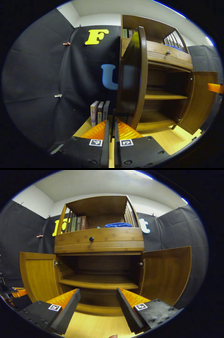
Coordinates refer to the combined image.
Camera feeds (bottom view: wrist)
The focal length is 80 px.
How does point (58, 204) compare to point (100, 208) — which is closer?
point (100, 208)

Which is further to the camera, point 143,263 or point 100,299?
point 100,299

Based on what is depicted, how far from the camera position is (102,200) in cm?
52.3

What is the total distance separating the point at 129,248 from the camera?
38.0 centimetres

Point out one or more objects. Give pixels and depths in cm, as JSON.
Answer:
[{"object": "brown wooden cabinet", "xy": [99, 240], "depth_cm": 38.7}]

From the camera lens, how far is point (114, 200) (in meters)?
0.539

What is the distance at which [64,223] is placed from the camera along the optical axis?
79.4cm

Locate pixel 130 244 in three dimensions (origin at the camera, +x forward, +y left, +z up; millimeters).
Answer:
(383, -97, 56)

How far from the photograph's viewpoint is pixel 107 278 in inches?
24.06

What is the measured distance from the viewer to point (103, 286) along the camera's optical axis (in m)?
0.420

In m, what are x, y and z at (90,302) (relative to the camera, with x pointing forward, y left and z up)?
(0.551, 0.172, -0.519)

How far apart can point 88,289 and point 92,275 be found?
0.261m

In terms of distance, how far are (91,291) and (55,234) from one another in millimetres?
957

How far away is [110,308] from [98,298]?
0.222 m

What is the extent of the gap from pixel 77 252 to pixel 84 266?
0.422 meters

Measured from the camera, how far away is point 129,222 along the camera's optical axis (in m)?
0.648

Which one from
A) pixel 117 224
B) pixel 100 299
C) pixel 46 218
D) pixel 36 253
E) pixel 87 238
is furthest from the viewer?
pixel 46 218

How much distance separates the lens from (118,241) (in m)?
0.386
